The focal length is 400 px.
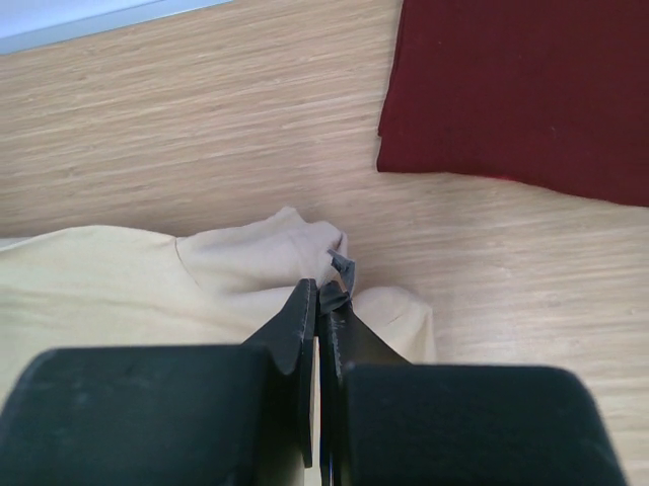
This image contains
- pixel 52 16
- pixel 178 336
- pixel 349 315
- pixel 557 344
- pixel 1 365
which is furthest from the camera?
pixel 52 16

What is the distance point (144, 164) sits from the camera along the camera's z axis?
41.6cm

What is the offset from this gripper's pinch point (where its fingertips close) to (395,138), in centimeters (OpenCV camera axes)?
(6.3, -10.8, 19.4)

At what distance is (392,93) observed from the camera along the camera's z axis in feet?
1.149

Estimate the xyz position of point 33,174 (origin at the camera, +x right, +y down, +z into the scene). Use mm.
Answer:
(-327, -76, 439)

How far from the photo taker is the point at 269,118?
39.8 centimetres

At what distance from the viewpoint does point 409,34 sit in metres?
0.352

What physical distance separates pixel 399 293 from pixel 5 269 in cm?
38.9

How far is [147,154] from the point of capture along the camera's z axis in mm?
417

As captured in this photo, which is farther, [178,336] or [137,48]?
[137,48]

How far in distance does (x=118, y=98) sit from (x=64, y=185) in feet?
0.368

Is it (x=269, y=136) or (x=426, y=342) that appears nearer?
(x=426, y=342)

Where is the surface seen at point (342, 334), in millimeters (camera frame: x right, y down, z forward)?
(4, 22, 93)

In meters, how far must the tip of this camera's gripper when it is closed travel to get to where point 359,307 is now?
0.181

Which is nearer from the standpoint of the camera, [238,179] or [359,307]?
[359,307]

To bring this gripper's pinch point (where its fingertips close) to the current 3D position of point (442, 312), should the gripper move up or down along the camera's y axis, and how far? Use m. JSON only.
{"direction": "down", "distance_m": 0.042}

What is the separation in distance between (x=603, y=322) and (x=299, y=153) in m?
0.301

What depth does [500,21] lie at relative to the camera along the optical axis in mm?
333

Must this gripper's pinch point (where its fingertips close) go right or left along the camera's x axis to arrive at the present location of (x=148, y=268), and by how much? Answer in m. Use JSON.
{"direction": "left", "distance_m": 0.160}

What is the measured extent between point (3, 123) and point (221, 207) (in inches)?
11.71

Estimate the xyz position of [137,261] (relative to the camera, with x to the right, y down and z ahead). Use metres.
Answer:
(-0.174, 0.018, 0.364)

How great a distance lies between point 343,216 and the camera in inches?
14.54

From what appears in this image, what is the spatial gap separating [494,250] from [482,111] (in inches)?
4.63

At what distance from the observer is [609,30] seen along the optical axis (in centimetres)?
31.0

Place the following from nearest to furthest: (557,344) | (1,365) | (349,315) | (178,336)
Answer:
(349,315)
(557,344)
(178,336)
(1,365)

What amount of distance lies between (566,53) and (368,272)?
0.242m

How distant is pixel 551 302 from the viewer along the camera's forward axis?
12.92 inches
